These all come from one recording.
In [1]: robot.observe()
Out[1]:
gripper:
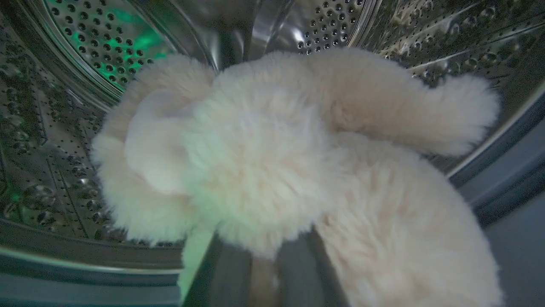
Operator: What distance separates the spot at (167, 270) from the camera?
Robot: 0.140 metres
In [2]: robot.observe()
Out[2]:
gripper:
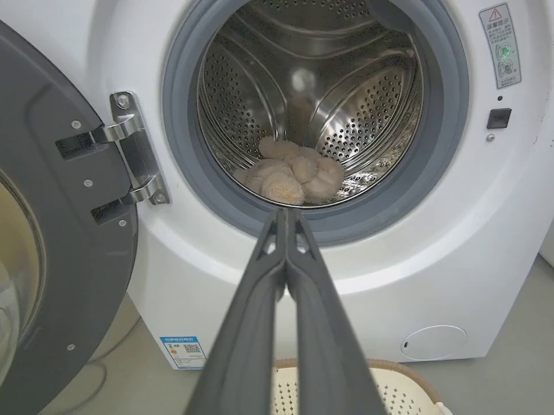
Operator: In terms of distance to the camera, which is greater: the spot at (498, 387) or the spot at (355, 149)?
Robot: the spot at (355, 149)
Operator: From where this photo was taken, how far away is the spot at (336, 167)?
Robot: 0.618 metres
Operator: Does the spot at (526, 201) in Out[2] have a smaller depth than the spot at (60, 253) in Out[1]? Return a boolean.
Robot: false
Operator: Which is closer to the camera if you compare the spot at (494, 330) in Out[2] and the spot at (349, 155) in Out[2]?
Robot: the spot at (494, 330) in Out[2]
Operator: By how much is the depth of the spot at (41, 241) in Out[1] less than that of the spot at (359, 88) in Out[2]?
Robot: 0.540 metres
